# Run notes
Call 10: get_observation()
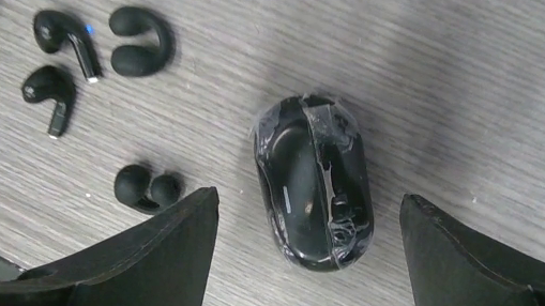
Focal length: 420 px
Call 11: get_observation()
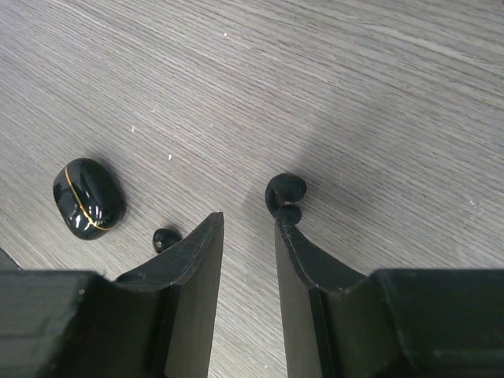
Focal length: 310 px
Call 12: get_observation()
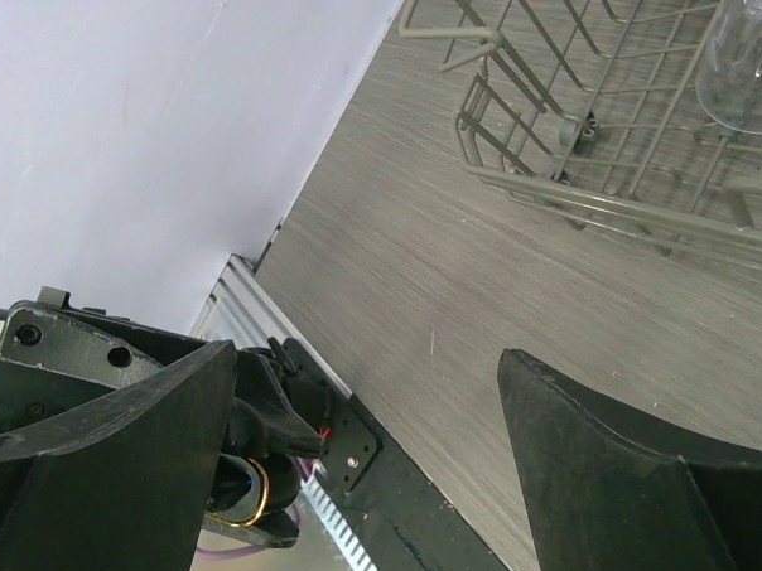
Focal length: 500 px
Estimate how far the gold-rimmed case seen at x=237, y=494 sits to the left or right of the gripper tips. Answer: left 39 millimeters
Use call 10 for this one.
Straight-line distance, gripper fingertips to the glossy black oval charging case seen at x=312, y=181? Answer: roughly 27 millimeters
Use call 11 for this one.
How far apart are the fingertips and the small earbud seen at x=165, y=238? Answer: roughly 66 millimeters
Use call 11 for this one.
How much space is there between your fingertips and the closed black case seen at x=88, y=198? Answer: roughly 114 millimeters
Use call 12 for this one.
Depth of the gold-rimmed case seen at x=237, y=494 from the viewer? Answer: roughly 150 millimeters
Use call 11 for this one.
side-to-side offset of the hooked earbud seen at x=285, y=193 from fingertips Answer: right 19 millimeters
